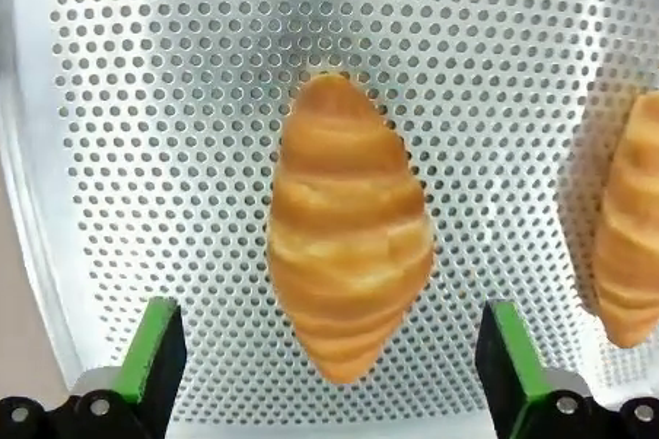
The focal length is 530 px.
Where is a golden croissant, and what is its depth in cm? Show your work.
Location: (349, 237)
Opposite edges: (268, 228), (430, 228)
Span in the image = 430 - 268 = 162 px
Real span ≈ 6.4 cm
Depth = focal length × real span / span in the image = 530 × 6.4 / 162 = 20.9 cm
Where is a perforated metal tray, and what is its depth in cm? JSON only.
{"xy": [161, 19], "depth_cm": 19.8}
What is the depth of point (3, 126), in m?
0.201
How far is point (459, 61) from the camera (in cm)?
21.4
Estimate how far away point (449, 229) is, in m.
0.244
